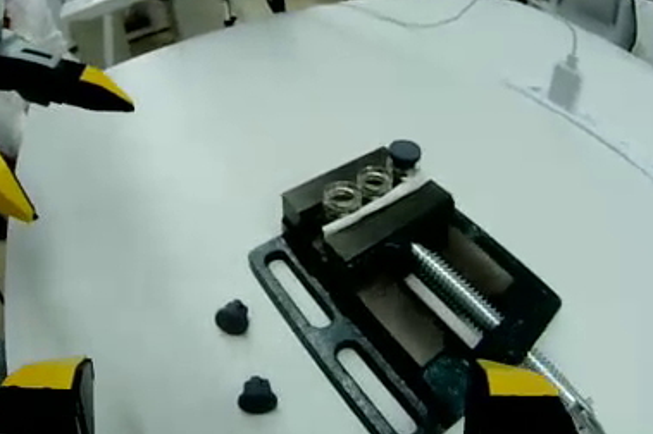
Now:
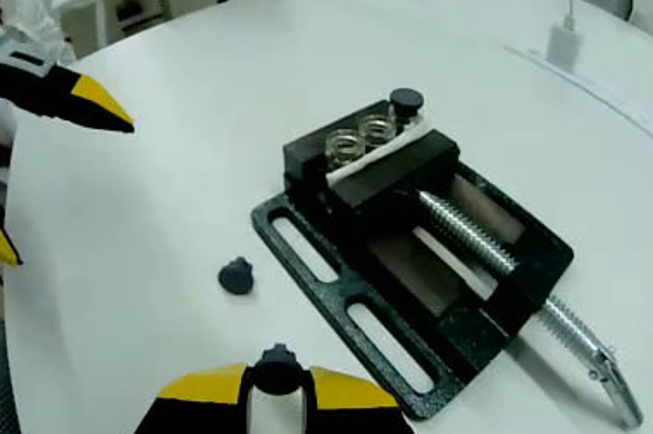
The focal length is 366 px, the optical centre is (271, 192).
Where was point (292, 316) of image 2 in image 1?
[284, 357]
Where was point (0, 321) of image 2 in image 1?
[1, 341]
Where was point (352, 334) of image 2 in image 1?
[340, 378]
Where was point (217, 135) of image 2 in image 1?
[219, 170]
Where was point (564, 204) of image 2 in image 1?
[555, 251]
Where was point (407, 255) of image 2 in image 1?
[396, 306]
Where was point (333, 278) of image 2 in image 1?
[325, 323]
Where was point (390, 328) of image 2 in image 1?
[378, 373]
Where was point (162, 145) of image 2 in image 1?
[164, 177]
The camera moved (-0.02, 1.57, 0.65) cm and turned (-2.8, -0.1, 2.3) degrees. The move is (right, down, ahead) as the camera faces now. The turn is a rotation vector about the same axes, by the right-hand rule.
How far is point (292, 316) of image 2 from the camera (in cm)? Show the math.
Match in image 1: (284, 357)
Lens distortion: too large to triangulate
Depth: about 17.5 cm
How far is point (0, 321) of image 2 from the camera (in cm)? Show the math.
Match in image 1: (1, 341)
Lens distortion: too large to triangulate
Depth: about 19.7 cm
